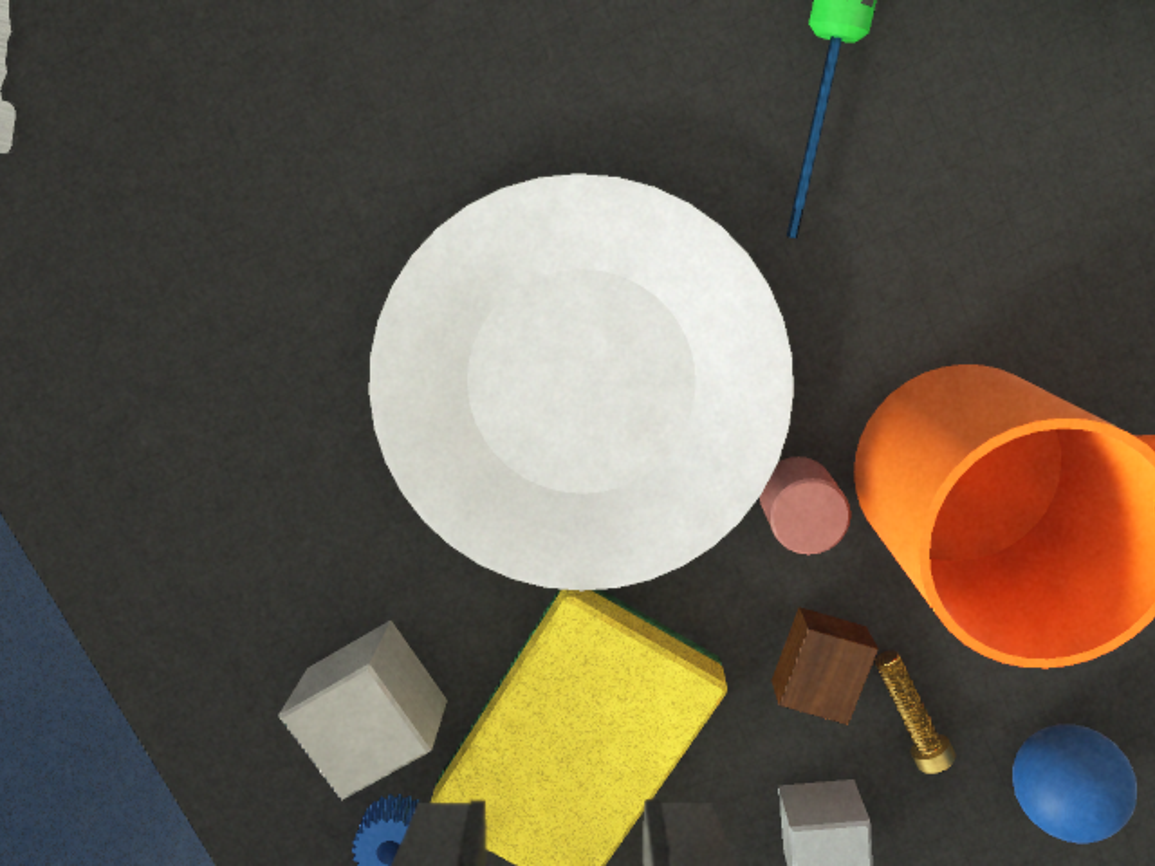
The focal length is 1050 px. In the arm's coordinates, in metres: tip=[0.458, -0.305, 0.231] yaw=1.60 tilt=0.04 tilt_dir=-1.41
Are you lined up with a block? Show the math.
Block: pixel (823, 666)
Where the gripper would land: (595, 412)
Gap right in the picture ~ 0.085 m
Gap up in the picture ~ -0.093 m
Picture right, in the arm's axes = (cos(yaw), sin(yaw)) = (cos(1.60), sin(1.60)) = (-0.029, 1.000)
Picture up, in the arm's axes = (-sin(yaw), cos(yaw)) = (-1.000, -0.029)
Move = gap right * picture right + gap up * picture up = 0.085 * (-0.029, 1.000) + (-0.093) * (-1.000, -0.029) = (0.091, 0.088) m
Goal = tip + move = (0.458, -0.305) + (0.091, 0.088) = (0.549, -0.217) m
Length of the move = sqrt(0.091**2 + 0.088**2) = 0.127 m
Lined up (within 0.02 m)? 0.127 >= 0.02, so no
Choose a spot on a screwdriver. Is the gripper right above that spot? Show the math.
Screwdriver: pixel (834, 29)
Where the gripper would land: (595, 412)
Gap right in the picture ~ 0.076 m
Gap up in the picture ~ 0.131 m
Picture right, in the arm's axes = (cos(yaw), sin(yaw)) = (cos(1.60), sin(1.60)) = (-0.029, 1.000)
Picture up, in the arm's axes = (-sin(yaw), cos(yaw)) = (-1.000, -0.029)
Move = gap right * picture right + gap up * picture up = 0.076 * (-0.029, 1.000) + 0.131 * (-1.000, -0.029) = (-0.133, 0.072) m
Goal = tip + move = (0.458, -0.305) + (-0.133, 0.072) = (0.325, -0.233) m
Length of the move = sqrt((-0.133)**2 + 0.072**2) = 0.151 m
Lined up (within 0.02 m)? 0.151 >= 0.02, so no
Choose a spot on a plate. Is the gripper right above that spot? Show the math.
Plate: pixel (582, 381)
Where the gripper would land: (595, 412)
Gap right in the picture ~ -0.006 m
Gap up in the picture ~ 0.011 m
Picture right, in the arm's axes = (cos(yaw), sin(yaw)) = (cos(1.60), sin(1.60)) = (-0.029, 1.000)
Picture up, in the arm's axes = (-sin(yaw), cos(yaw)) = (-1.000, -0.029)
Move = gap right * picture right + gap up * picture up = -0.006 * (-0.029, 1.000) + 0.011 * (-1.000, -0.029) = (-0.011, -0.006) m
Goal = tip + move = (0.458, -0.305) + (-0.011, -0.006) = (0.447, -0.311) m
Length of the move = sqrt((-0.011)**2 + (-0.006)**2) = 0.013 m
Lined up (within 0.02 m)? 0.013 < 0.02, so yes
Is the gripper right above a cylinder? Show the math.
Cylinder: pixel (805, 506)
Where the gripper would land: (595, 412)
Gap right in the picture ~ 0.073 m
Gap up in the picture ~ -0.027 m
Picture right, in the arm's axes = (cos(yaw), sin(yaw)) = (cos(1.60), sin(1.60)) = (-0.029, 1.000)
Picture up, in the arm's axes = (-sin(yaw), cos(yaw)) = (-1.000, -0.029)
Move = gap right * picture right + gap up * picture up = 0.073 * (-0.029, 1.000) + (-0.027) * (-1.000, -0.029) = (0.025, 0.074) m
Goal = tip + move = (0.458, -0.305) + (0.025, 0.074) = (0.483, -0.231) m
Length of the move = sqrt(0.025**2 + 0.074**2) = 0.078 m
Lined up (within 0.02 m)? 0.078 >= 0.02, so no
